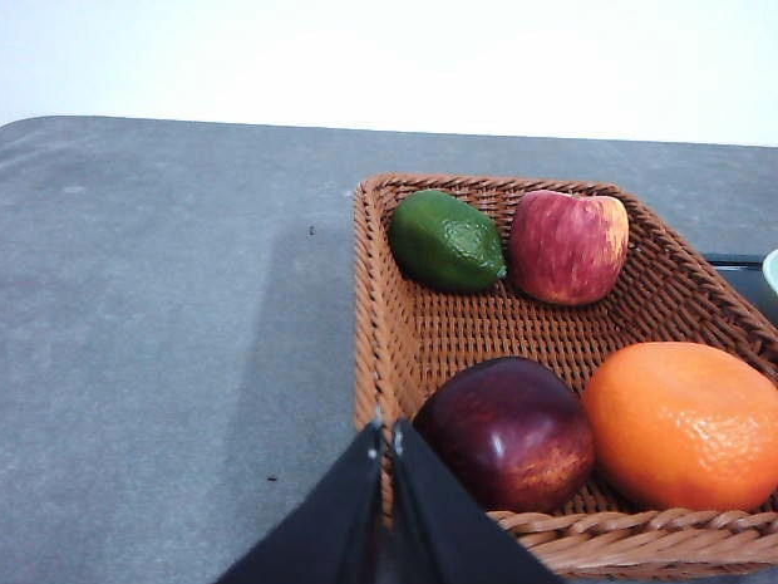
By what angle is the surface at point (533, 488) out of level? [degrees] 66°.
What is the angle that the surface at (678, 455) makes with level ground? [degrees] 56°.
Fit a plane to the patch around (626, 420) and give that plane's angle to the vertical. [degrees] 36°.
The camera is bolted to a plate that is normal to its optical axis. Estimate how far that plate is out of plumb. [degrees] 32°.
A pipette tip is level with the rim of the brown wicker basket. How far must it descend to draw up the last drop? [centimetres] 5.5 cm.
